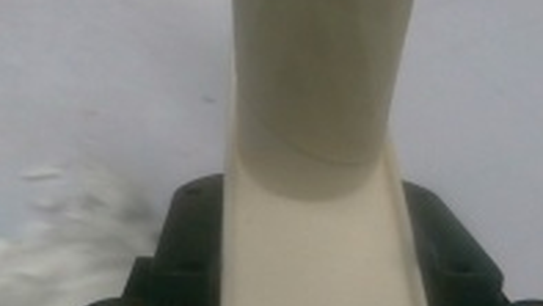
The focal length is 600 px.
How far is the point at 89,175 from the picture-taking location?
193 mm

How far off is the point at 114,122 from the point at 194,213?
12.6 centimetres

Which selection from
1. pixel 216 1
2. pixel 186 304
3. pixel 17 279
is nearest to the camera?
pixel 186 304

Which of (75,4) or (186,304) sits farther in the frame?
(75,4)

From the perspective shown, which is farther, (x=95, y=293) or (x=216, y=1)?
(x=216, y=1)

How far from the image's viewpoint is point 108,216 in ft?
0.600

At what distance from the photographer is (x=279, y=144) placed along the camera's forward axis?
9.5 centimetres

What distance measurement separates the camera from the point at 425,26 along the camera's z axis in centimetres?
29.3

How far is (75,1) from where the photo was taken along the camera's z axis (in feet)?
0.829

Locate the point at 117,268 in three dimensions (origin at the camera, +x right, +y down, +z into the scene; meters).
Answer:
(-0.044, 0.033, 0.169)

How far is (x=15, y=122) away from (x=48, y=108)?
12 mm

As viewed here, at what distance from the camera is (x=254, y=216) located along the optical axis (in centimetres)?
9.1

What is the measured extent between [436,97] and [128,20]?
0.132m

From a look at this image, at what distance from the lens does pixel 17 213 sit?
0.582 ft

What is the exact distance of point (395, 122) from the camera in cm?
24.1

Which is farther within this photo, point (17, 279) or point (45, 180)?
point (45, 180)

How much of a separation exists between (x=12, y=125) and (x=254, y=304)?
15.1 centimetres

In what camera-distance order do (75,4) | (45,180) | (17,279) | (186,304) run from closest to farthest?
1. (186,304)
2. (17,279)
3. (45,180)
4. (75,4)

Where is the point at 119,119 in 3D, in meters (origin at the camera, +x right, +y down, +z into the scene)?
(-0.054, -0.011, 0.212)

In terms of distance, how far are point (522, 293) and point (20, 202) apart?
16.3 centimetres

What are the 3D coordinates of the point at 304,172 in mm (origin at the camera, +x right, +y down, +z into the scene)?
(5, 3, 95)

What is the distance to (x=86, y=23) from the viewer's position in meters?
0.244

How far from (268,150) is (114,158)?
11.7cm
